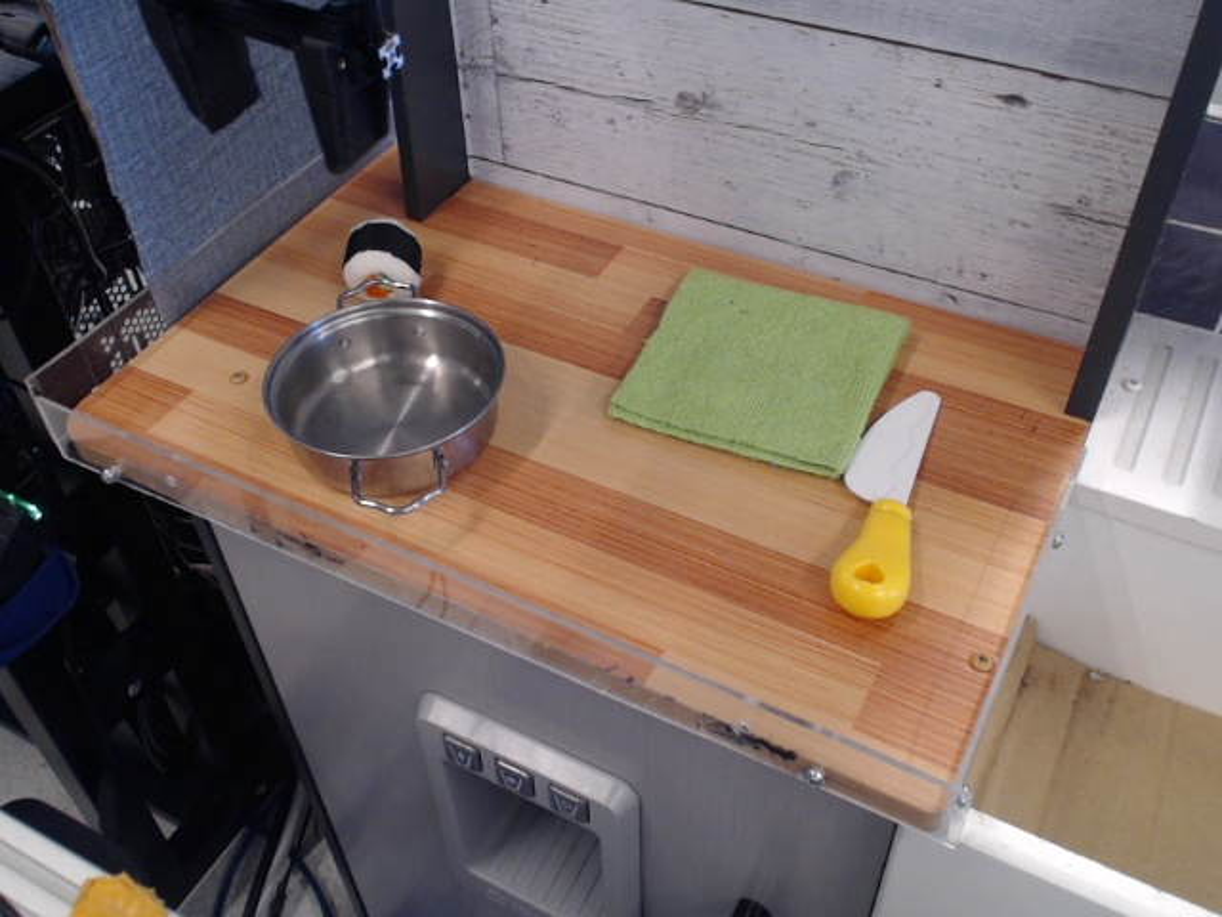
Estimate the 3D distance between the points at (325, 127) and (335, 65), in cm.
2.5
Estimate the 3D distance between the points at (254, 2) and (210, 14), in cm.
1.8
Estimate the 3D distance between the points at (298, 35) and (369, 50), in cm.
2.8
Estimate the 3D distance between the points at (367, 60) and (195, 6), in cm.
6.9
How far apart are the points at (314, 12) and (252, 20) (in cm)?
2.0
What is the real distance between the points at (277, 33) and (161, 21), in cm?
4.2
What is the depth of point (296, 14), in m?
0.36
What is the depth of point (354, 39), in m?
0.35
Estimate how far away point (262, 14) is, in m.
0.36
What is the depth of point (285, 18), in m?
0.36
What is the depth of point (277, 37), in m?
0.36
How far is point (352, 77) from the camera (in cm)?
35.3
